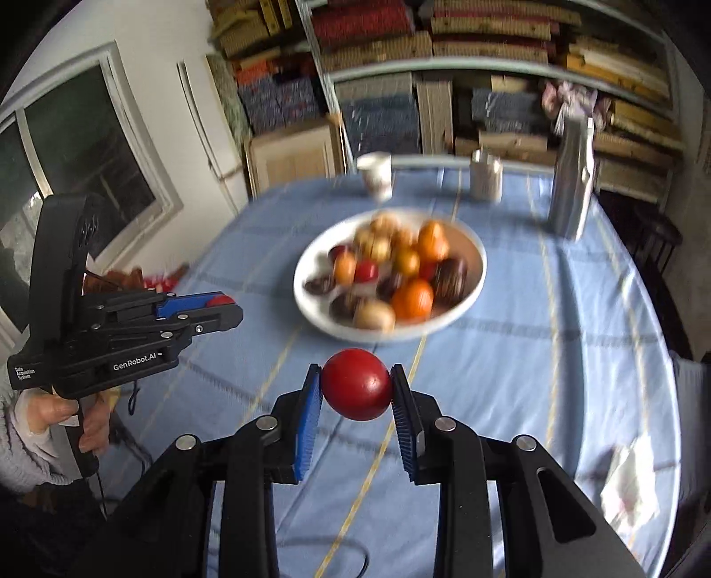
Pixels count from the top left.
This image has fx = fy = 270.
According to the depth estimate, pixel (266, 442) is 3 inches from the camera.
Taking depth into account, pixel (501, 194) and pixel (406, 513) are 22 inches apart.
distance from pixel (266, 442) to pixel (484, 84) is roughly 57 inches
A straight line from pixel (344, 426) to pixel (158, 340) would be 8 inches long.
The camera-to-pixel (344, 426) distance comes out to 10 inches.
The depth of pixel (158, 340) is 4 inches.
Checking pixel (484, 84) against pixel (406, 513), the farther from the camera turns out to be pixel (484, 84).
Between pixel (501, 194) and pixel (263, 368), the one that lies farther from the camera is pixel (501, 194).
